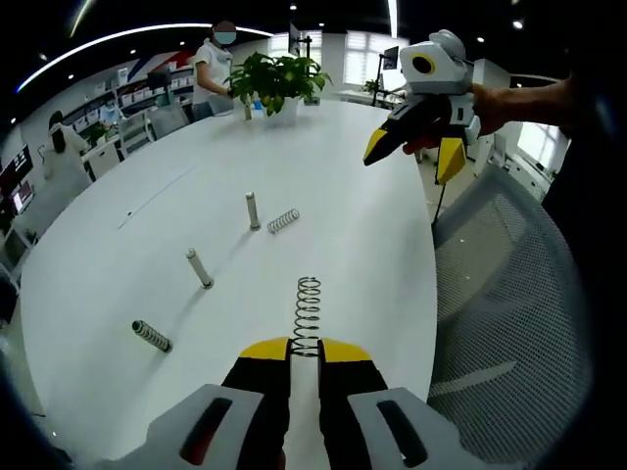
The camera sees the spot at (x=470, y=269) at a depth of 23.7 cm.
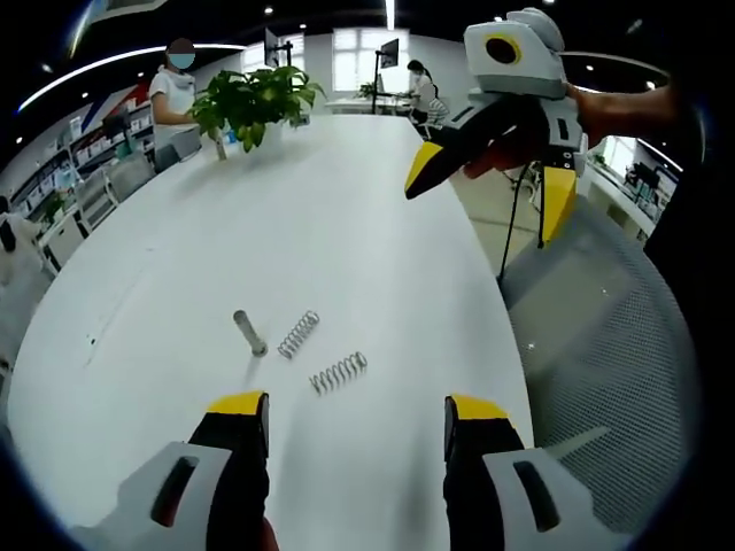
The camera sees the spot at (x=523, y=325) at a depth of 25.9 cm.
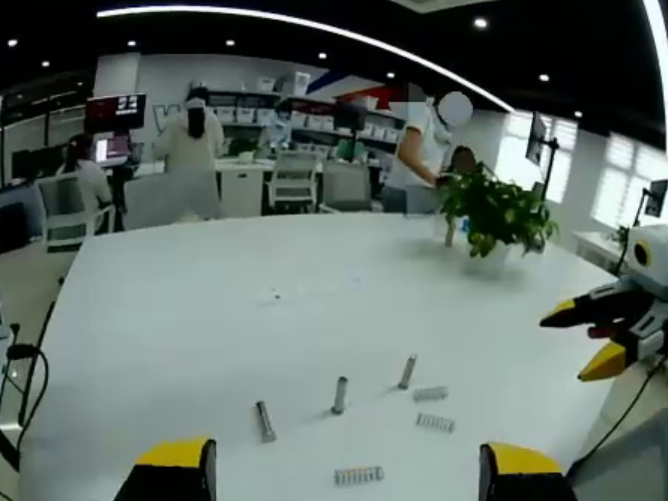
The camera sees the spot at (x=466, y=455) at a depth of 30.5 cm.
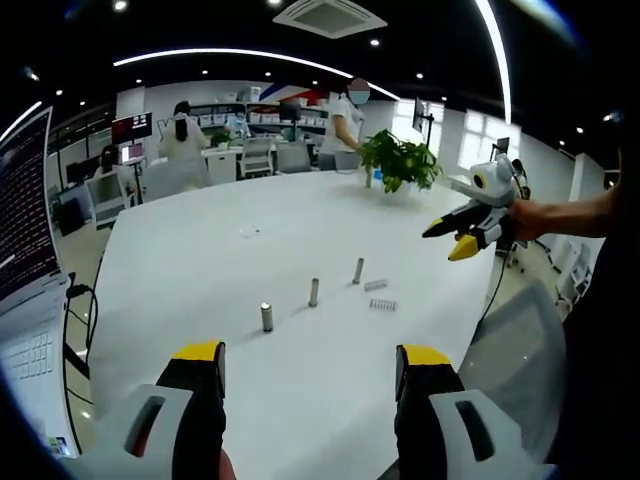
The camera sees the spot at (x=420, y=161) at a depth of 74.3 cm.
